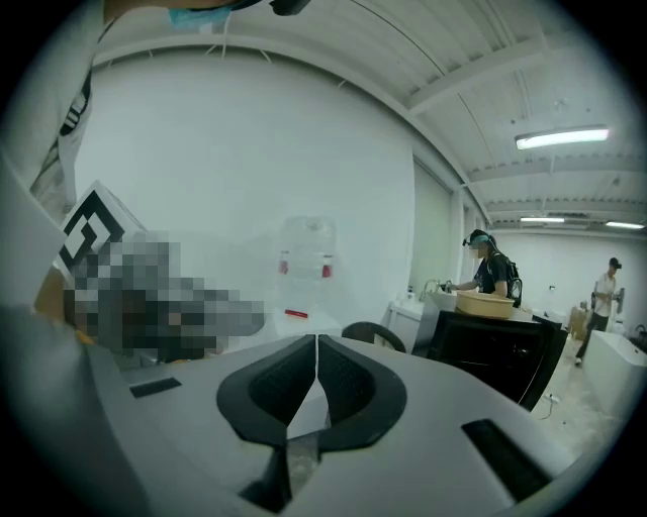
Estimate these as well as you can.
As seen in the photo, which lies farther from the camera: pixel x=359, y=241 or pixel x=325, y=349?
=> pixel x=359, y=241
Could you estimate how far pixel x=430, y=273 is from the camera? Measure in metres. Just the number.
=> 1.9
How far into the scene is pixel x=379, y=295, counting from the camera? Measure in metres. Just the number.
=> 1.2
